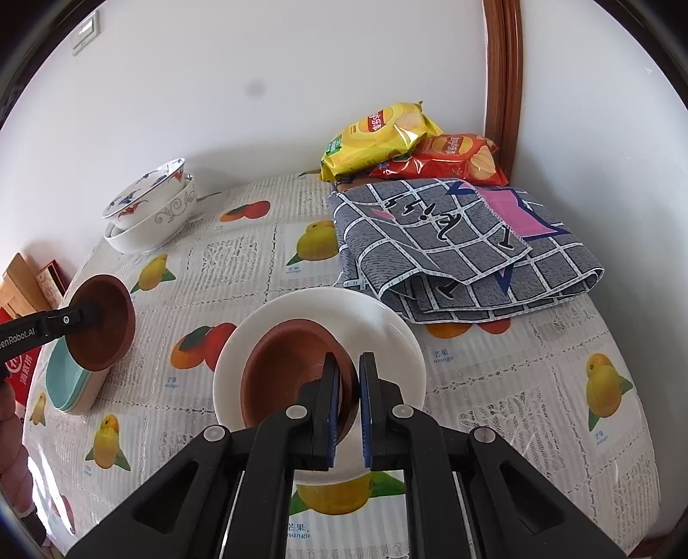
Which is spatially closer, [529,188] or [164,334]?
[164,334]

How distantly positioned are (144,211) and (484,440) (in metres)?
0.449

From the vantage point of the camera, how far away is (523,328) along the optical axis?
20.3cm

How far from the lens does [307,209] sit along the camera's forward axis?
0.363 meters

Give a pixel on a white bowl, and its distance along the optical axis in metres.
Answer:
[387, 326], 0.162 metres

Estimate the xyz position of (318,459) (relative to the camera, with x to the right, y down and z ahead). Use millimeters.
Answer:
(-9, 46, 63)

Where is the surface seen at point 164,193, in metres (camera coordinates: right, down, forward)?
(-0.282, -0.152, 0.310)

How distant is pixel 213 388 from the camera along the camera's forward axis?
0.133 m

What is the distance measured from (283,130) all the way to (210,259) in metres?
0.282

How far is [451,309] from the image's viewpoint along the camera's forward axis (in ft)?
0.657

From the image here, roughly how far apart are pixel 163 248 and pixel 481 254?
17.71 inches

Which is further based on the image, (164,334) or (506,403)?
(164,334)

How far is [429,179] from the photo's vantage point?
0.945 feet

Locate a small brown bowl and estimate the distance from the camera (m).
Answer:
(288, 366), 0.128 m

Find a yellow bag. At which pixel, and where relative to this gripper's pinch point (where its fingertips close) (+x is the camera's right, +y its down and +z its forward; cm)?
(379, 133), offset (4.0, -26.0, 19.2)

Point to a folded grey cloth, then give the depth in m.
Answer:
(465, 240), 0.245 m

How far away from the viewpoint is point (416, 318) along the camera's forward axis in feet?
0.648

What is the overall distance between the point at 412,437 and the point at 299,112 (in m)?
0.504

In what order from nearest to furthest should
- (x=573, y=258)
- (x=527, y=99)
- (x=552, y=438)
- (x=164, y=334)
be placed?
(x=552, y=438) → (x=573, y=258) → (x=164, y=334) → (x=527, y=99)

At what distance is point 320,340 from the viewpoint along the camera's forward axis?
12.0 cm

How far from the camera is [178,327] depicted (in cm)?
24.2

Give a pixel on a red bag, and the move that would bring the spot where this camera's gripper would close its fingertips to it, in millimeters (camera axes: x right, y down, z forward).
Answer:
(447,156), offset (137, -229, 190)
